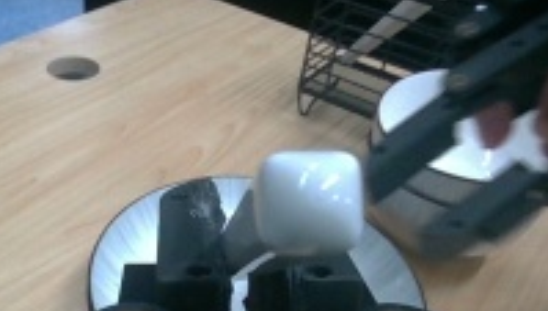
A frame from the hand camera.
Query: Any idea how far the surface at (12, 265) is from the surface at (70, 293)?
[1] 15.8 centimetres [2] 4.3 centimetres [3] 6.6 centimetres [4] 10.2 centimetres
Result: 2
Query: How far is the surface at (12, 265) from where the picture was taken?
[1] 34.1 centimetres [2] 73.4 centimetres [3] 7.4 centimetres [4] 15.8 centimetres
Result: 1
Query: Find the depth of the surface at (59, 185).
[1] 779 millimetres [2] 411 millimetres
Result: 2
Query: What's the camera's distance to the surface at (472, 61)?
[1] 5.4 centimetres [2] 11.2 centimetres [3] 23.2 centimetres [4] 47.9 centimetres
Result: 3
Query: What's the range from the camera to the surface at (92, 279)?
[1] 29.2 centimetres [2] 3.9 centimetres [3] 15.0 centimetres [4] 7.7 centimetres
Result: 1
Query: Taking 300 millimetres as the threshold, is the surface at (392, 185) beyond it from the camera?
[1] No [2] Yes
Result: 1
